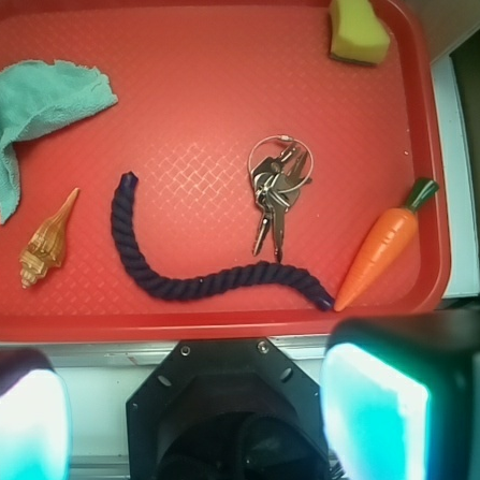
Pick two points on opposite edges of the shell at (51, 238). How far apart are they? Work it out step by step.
Actual size ≈ 2.4 cm
Endpoints: (37, 229), (65, 248)
Size in the image = √((65 - 37)² + (248 - 229)²) = 34 px
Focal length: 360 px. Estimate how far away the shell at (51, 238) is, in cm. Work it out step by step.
Distance from the camera = focal length · actual size / size in the image = 360 · 2.4 / 34 = 25.4 cm
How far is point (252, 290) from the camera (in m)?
0.29
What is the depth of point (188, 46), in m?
0.30
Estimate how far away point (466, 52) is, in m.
0.30
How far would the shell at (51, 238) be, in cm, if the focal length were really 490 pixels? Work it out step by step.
Distance from the camera = focal length · actual size / size in the image = 490 · 2.4 / 34 = 34.6 cm
